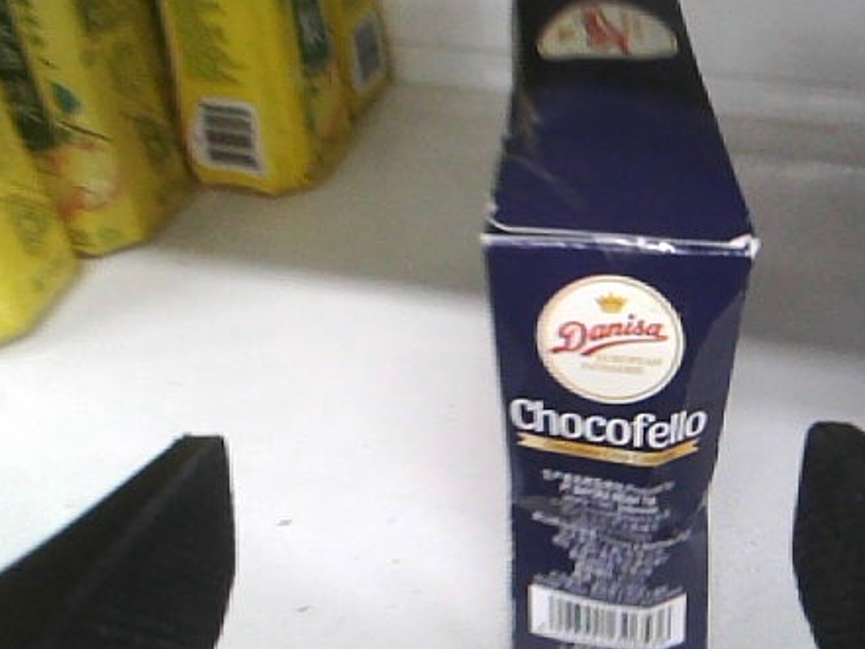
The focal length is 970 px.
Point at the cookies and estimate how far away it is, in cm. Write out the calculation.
Position in the image: (614, 410)
Edge pixels: (489, 302), (738, 328)
Span in the image = sqrt((738 - 489)^2 + (328 - 302)^2) = 250 px
Actual span ≈ 4.1 cm
Depth = focal length * actual span / span in the image = 970 * 4.1 / 250 = 15.9 cm
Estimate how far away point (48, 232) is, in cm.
32.8
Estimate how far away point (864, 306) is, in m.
0.342
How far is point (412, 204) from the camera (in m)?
0.405
